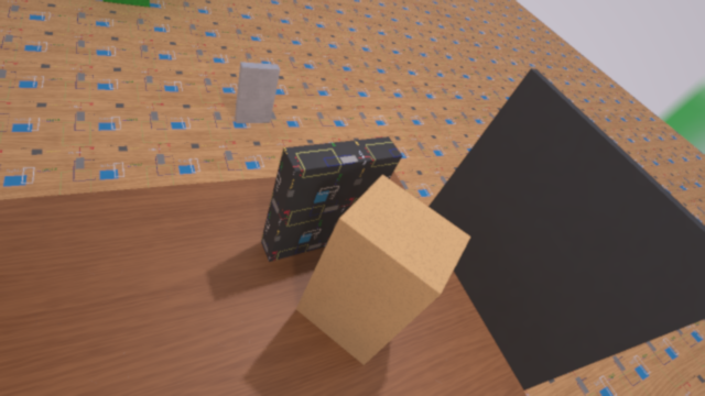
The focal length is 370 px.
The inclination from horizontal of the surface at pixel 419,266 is 0 degrees.
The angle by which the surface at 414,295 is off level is 90 degrees.
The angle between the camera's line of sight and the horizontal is 46 degrees.
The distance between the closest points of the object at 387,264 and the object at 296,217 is 4 centimetres.
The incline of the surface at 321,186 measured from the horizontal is 90 degrees.
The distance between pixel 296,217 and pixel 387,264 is 20 centimetres.
